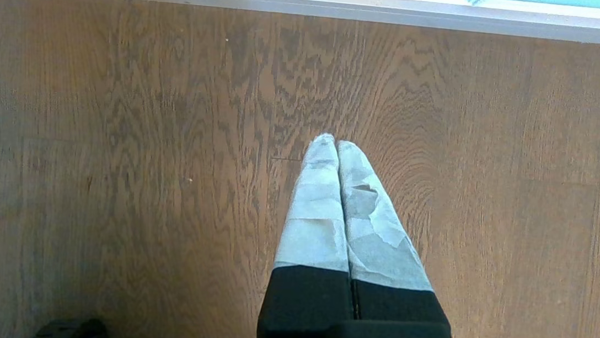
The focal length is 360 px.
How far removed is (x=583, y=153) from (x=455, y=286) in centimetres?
30.9

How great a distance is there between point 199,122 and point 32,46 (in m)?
0.285

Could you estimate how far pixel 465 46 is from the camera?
56.0 cm

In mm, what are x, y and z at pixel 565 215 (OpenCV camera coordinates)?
(452, 79, 594)

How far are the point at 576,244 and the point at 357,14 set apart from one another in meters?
0.536

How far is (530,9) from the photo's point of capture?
47.2 centimetres

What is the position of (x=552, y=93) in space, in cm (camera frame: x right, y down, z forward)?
(41.4, -12.4, 57.2)

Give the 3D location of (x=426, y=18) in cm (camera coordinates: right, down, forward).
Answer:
(19.3, -23.0, 53.8)

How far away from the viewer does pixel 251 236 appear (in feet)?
1.916

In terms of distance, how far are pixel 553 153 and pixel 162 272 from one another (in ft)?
2.233

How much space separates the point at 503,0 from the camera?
0.468m

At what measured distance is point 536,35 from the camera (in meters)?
0.555

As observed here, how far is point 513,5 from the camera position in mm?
470

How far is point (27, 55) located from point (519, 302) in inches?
35.82

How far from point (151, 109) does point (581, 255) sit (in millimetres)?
764

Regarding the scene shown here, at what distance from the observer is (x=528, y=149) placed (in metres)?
0.581

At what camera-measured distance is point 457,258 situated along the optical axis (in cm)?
59.6

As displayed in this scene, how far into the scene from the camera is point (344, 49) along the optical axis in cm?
55.8
